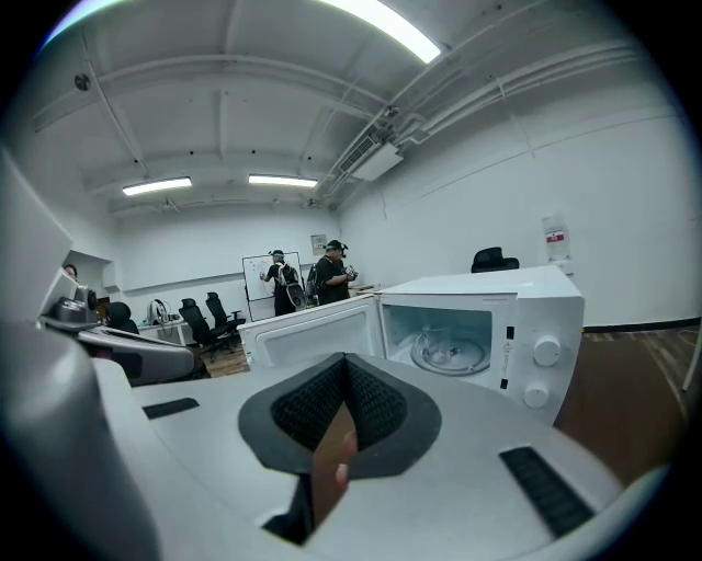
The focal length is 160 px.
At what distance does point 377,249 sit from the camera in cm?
357.7

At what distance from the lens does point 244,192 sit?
312.8 cm

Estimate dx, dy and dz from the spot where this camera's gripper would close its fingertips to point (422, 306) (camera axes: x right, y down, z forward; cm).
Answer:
(16.8, 1.1, 23.4)

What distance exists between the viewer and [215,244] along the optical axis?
121.30 inches

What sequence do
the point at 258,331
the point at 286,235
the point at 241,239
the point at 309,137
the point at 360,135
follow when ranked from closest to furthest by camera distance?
1. the point at 258,331
2. the point at 360,135
3. the point at 309,137
4. the point at 241,239
5. the point at 286,235

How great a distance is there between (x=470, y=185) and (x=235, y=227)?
4531mm

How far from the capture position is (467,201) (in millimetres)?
1897

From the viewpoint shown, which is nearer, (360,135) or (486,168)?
(486,168)

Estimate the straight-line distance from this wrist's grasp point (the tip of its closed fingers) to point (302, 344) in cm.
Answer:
30.1

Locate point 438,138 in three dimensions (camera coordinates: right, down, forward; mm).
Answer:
(1410, -2183, 1983)

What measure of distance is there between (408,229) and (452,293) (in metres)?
2.84

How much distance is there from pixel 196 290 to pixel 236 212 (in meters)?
2.00

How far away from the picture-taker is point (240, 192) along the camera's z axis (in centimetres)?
308.8

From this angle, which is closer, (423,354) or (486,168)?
(423,354)

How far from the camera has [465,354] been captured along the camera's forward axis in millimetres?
385

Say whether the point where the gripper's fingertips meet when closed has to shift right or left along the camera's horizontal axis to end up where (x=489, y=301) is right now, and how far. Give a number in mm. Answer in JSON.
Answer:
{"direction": "right", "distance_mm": 238}

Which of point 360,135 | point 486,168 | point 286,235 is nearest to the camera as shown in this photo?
point 486,168

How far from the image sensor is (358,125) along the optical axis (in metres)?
2.21

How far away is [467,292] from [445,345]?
210 millimetres

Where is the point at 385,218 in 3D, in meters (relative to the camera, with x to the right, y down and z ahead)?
(0.752, -1.192, 3.249)

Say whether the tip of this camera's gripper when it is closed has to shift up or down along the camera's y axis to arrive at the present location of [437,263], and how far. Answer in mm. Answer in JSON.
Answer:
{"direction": "up", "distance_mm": 266}

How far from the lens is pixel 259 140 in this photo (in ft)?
6.92

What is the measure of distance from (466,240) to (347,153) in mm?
2382

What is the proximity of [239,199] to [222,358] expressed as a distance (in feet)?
10.57

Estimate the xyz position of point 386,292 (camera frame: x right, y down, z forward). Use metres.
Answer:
(0.104, 0.042, 0.447)

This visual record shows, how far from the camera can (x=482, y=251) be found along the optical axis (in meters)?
1.32

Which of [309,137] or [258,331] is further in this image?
[309,137]
